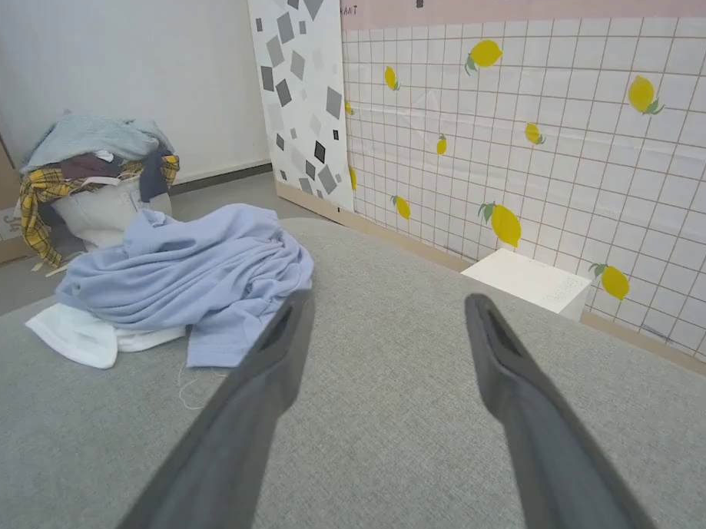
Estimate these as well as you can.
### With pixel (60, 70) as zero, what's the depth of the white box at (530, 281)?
-661 mm

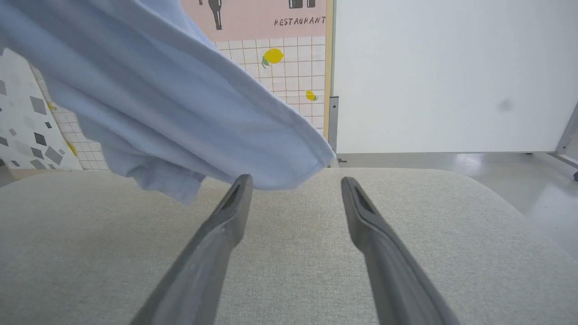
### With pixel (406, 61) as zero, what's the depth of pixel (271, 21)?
-173 mm

